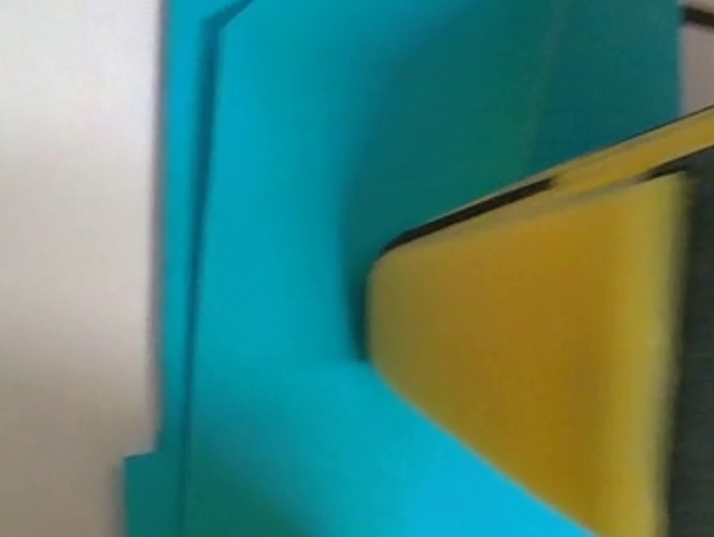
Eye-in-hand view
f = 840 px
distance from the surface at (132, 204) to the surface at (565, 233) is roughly 4.4 centimetres
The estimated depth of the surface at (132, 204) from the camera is 8.7 centimetres.
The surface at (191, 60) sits 9.3 centimetres from the camera.
